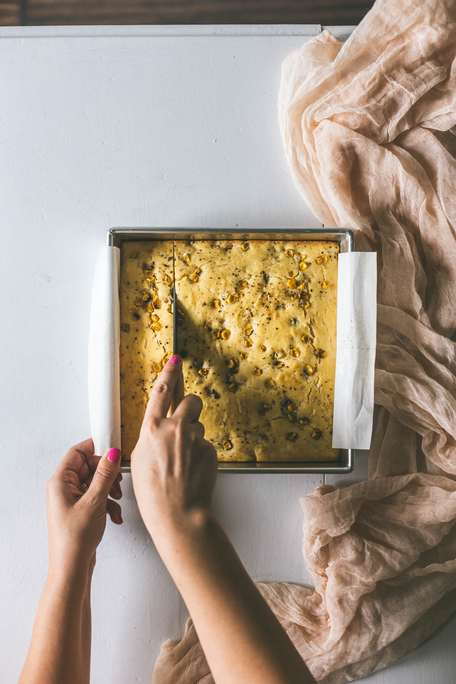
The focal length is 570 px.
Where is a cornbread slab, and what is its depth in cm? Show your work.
Position in the image: (237, 342)
Edge pixels: (139, 242), (338, 458)
Size in the image = sqrt((338 - 139)^2 + (458 - 242)^2) = 294 px
Actual size: about 26.5 cm
Distance = focal length * actual size / size in the image = 570 * 26.5 / 294 = 51.4 cm
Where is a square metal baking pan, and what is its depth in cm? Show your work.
Position in the image: (250, 234)
Edge pixels: (217, 228), (306, 472)
Size in the image = sqrt((306 - 217)^2 + (472 - 228)^2) = 260 px
Actual size: about 23.1 cm
Distance = focal length * actual size / size in the image = 570 * 23.1 / 260 = 50.6 cm
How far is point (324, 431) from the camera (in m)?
0.521
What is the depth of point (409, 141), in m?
0.551
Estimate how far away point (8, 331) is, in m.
0.577
